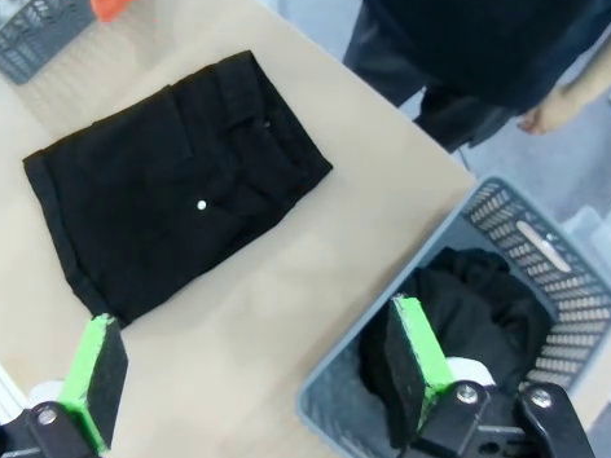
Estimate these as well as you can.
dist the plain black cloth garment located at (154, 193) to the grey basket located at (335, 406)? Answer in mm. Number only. 317
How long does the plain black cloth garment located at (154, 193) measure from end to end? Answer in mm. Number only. 324
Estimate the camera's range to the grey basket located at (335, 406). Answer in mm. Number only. 491
